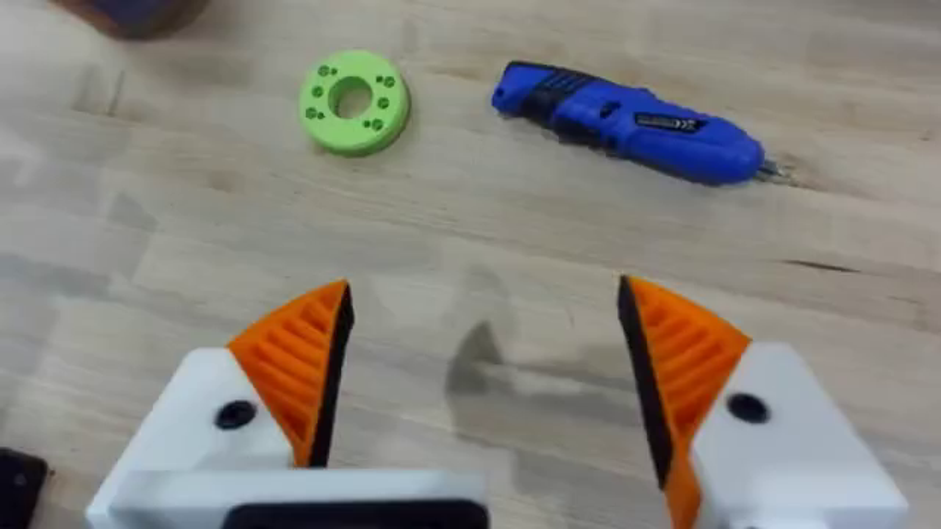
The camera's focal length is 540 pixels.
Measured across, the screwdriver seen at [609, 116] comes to 5.0 cm.
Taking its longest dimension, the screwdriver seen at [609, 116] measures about 22.7 cm.
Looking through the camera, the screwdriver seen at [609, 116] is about 39.7 cm away.
